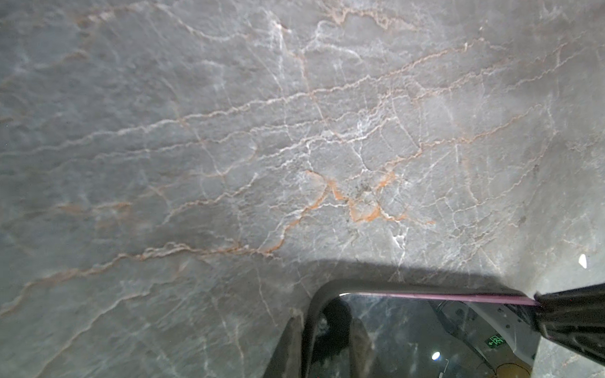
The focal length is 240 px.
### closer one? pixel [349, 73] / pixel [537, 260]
pixel [349, 73]

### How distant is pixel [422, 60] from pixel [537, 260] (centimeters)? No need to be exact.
15

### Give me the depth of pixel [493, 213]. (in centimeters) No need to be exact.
13

